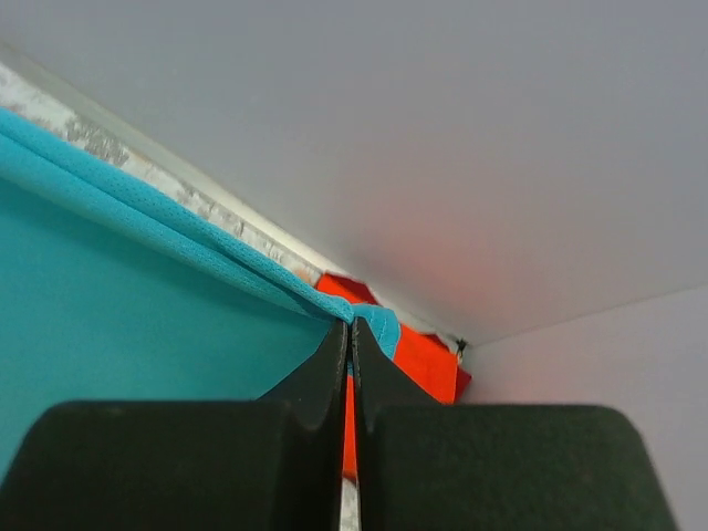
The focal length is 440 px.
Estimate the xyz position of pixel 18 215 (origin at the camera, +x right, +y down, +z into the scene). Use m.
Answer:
(-0.120, -0.020, 0.154)

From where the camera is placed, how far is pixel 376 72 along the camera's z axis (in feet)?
1.187

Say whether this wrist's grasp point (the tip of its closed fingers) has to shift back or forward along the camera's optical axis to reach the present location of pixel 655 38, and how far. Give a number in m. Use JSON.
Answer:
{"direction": "forward", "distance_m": 0.119}

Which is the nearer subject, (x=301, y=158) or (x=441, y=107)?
(x=441, y=107)

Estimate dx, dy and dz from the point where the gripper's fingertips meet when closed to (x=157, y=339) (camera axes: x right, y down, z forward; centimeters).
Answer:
(-7.1, 0.6, 1.1)

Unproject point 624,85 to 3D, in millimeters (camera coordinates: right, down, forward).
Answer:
(186, -127, 296)

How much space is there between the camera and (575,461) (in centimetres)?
3.1

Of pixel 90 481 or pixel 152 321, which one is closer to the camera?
pixel 90 481

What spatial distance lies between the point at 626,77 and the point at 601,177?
0.087 meters

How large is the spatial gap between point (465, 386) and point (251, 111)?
470mm

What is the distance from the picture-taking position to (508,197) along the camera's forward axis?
412 mm

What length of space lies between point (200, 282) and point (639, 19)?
30.0 cm

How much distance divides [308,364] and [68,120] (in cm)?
58.9

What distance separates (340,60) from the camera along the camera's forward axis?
36.6 cm

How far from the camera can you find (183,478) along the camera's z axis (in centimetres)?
3.0

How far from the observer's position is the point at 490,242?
1.546 feet

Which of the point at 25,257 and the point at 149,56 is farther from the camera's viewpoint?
the point at 149,56

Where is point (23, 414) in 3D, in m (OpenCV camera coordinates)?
(-0.124, 0.054, 0.162)

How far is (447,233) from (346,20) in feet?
0.791

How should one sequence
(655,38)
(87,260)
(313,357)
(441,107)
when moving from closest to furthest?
1. (313,357)
2. (87,260)
3. (655,38)
4. (441,107)

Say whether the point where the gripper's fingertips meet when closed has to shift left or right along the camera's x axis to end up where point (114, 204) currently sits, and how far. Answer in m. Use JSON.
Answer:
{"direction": "left", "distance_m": 0.074}

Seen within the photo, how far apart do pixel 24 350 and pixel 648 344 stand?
491 mm

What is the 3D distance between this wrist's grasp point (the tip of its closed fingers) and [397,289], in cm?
46.9

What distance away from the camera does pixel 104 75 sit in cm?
49.2

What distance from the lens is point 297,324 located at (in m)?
0.154

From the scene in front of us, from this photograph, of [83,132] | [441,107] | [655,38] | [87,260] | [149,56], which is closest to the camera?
[87,260]

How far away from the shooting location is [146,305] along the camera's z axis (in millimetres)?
158
